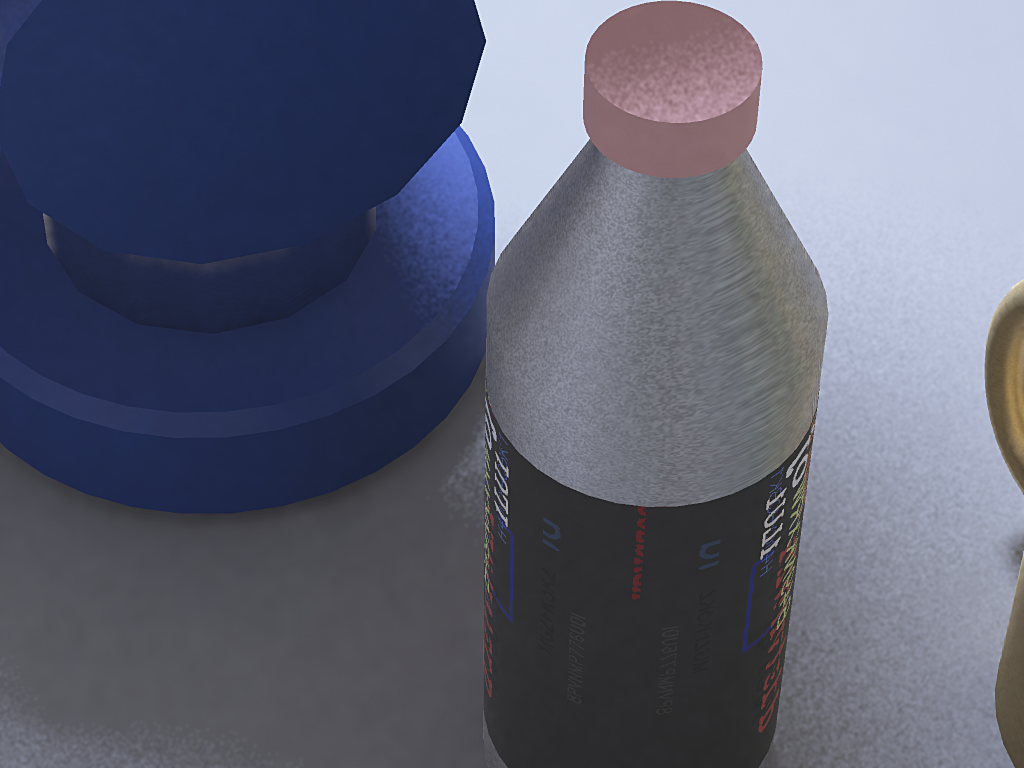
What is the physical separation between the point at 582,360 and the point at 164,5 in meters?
0.12

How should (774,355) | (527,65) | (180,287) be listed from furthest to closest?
1. (527,65)
2. (180,287)
3. (774,355)

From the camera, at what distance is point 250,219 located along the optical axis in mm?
665

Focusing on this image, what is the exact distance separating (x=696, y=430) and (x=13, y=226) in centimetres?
23.6

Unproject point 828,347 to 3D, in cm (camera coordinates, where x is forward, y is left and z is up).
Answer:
(75.9, -7.6, 0.9)

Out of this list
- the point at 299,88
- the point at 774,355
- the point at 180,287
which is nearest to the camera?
the point at 774,355

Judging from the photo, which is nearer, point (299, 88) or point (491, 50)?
point (299, 88)

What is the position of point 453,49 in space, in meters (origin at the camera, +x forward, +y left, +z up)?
(0.645, 0.012, 0.068)

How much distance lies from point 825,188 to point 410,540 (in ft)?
0.50

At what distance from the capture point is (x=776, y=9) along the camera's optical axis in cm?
83.8

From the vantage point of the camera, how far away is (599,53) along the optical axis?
532mm

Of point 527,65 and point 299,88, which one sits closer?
point 299,88

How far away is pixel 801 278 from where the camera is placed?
56.6 cm

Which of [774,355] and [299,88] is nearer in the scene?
[774,355]

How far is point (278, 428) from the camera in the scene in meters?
0.70

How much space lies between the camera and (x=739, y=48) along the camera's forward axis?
53.3cm

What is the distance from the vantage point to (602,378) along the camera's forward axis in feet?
1.82

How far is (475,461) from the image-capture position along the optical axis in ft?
2.41

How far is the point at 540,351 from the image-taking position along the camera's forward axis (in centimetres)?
56.0

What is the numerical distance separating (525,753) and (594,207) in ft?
0.49

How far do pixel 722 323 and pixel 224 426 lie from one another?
18.0cm

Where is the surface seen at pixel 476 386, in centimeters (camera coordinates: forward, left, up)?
(75.0, 0.8, -0.1)

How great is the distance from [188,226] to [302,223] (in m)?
0.03
